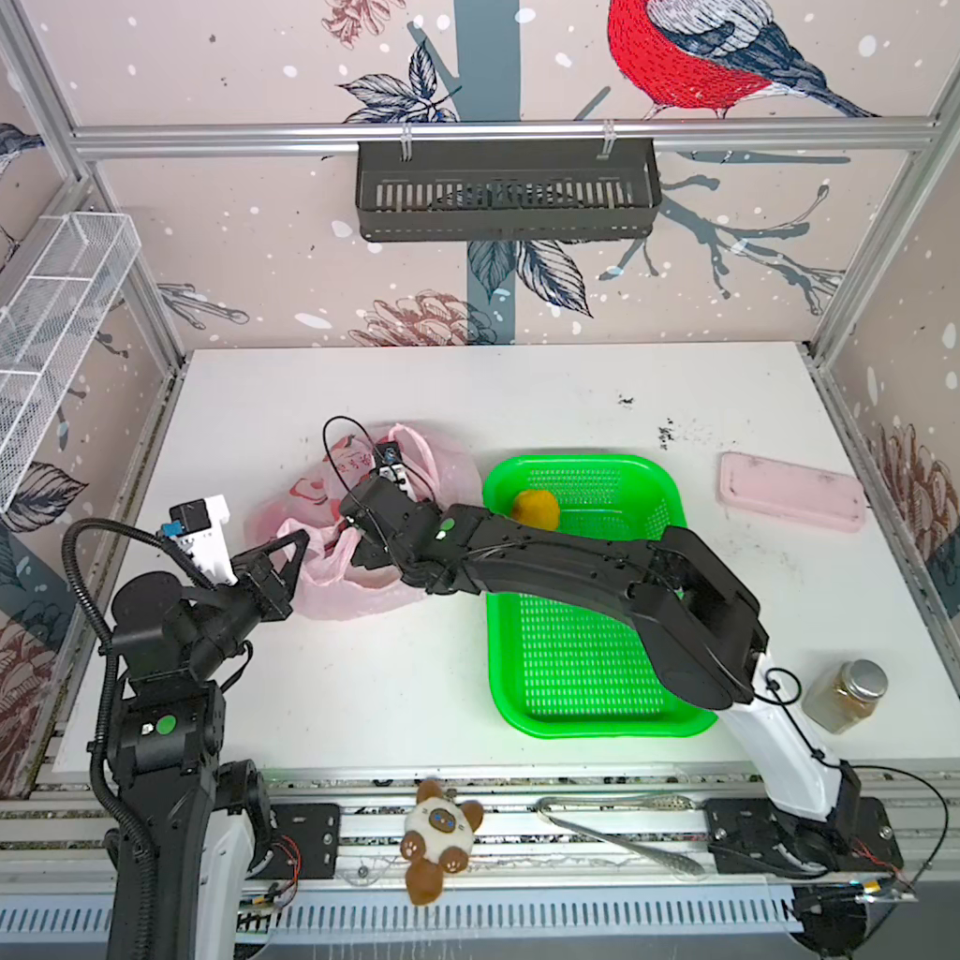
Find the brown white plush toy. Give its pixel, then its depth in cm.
(440, 832), 72.5 cm
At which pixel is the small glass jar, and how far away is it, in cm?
(852, 696), 75.3 cm
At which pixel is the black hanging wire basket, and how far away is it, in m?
(407, 190), 0.974 m
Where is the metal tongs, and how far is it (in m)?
(543, 806), 0.771 m
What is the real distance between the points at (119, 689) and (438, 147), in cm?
77.3
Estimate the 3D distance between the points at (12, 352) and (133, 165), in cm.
36.6
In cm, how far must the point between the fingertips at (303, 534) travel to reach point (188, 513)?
13.6
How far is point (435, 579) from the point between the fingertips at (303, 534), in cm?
18.1
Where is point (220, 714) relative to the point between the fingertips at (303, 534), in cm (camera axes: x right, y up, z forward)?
-3.6, -12.9, -16.1
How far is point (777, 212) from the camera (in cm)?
109.0
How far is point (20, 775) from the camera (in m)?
0.842
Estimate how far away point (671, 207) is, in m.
1.085
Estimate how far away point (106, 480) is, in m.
1.095
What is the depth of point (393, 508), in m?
0.704
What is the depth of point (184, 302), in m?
1.215
